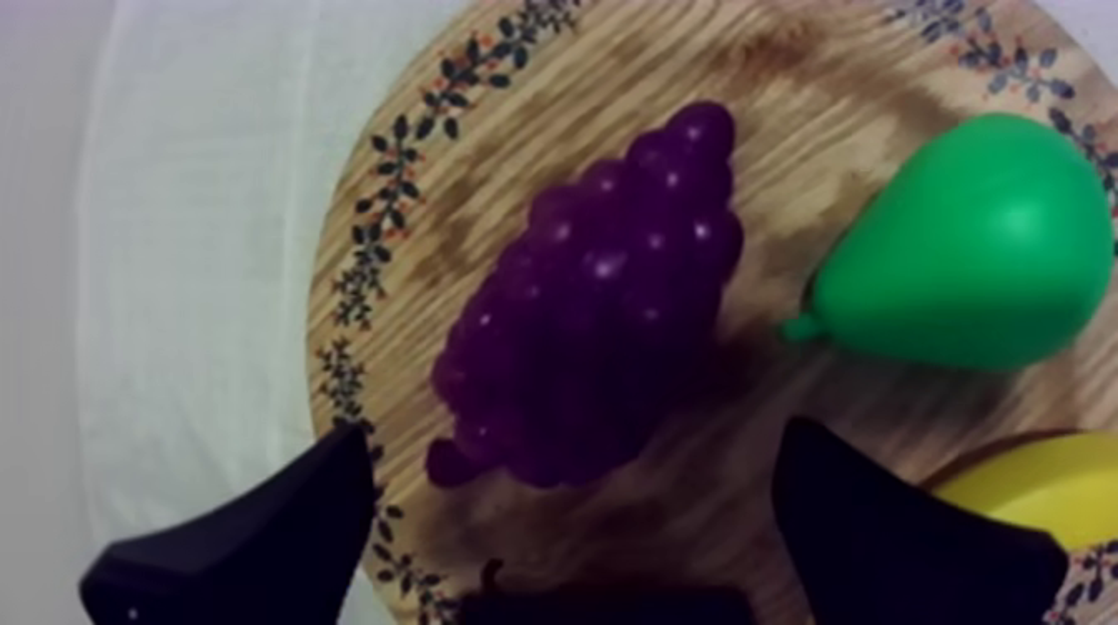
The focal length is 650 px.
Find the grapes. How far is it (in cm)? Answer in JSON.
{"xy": [591, 300], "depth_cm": 16.3}
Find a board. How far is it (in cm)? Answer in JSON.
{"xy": [801, 102], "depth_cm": 18.5}
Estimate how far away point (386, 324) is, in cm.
23.5
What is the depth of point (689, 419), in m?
0.205
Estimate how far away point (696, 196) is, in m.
0.162
